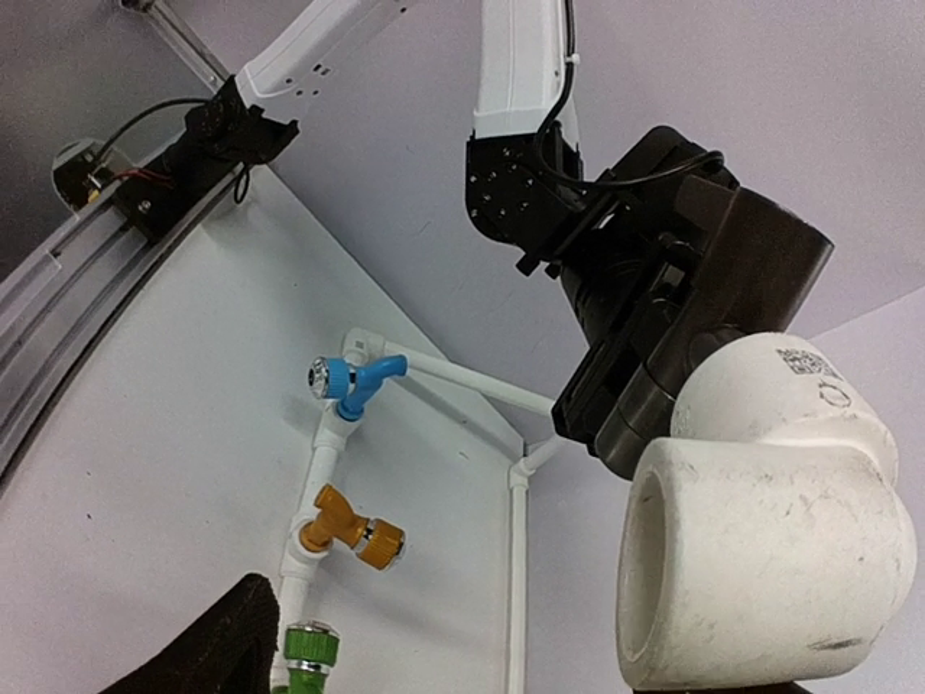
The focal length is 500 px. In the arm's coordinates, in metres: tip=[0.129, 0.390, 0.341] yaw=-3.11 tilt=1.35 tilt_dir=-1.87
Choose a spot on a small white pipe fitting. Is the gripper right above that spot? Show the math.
Small white pipe fitting: pixel (769, 548)
Spot straight below the gripper: (54, 603)
Gap right in the picture ≈ -0.014 m, ignoring height (the point only appears right of the landing spot because of the viewpoint)
Gap up in the picture ≈ -0.008 m, ignoring height (the point only appears above the landing spot because of the viewpoint)
Picture right, in the arm's axes = (cos(yaw), sin(yaw)) = (cos(-3.11), sin(-3.11)) = (-1.000, -0.032)
Picture up, in the arm's axes = (-sin(yaw), cos(yaw)) = (0.032, -1.000)
Move = gap right * picture right + gap up * picture up = -0.014 * (-1.000, -0.032) + (-0.008) * (0.032, -1.000) = (0.014, 0.008) m
Goal = tip + move = (0.129, 0.390) + (0.014, 0.008) = (0.143, 0.398) m
Length of the move = sqrt(0.014^2 + 0.008^2) = 0.016 m
Lined up (within 0.02 m)? 0.016 < 0.02, so yes
